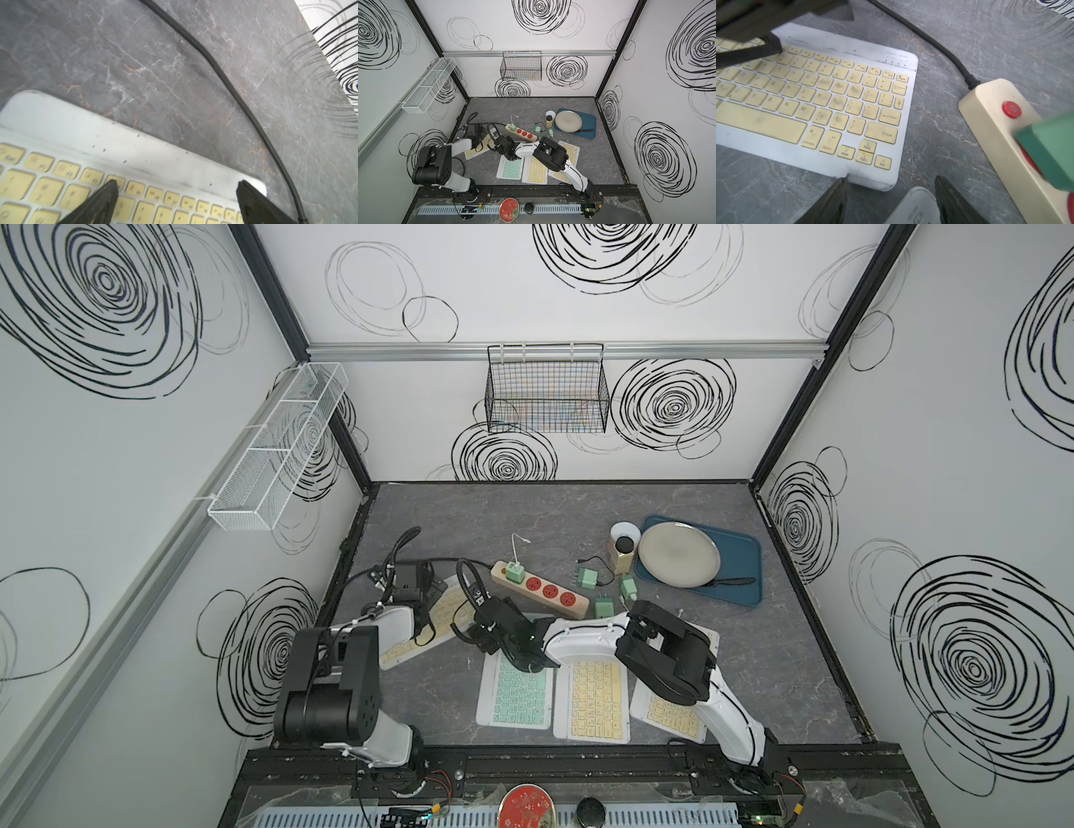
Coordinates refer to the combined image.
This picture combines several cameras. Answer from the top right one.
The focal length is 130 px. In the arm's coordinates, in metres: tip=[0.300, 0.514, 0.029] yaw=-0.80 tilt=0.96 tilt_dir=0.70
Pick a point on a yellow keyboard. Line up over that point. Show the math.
Yellow keyboard: pixel (817, 97)
Where the gripper would land: (890, 183)
Offset right in the picture ≈ -0.078 m
Offset up in the picture ≈ 0.073 m
Picture right, in the arm's axes = (cos(yaw), sin(yaw)) = (cos(-0.80), sin(-0.80)) = (0.697, -0.717)
Picture up, in the arm's axes = (-sin(yaw), cos(yaw)) = (0.717, 0.697)
Move = offset right * picture right + offset up * picture up = -0.078 * (0.697, -0.717) + 0.073 * (0.717, 0.697) = (-0.002, 0.107) m
Target = tip + move = (0.300, 0.514) + (-0.002, 0.107) = (0.298, 0.621) m
Distance to move = sqrt((-0.002)^2 + 0.107^2) = 0.107 m
Lined up already (within 0.02 m)? 0.107 >= 0.02, so no
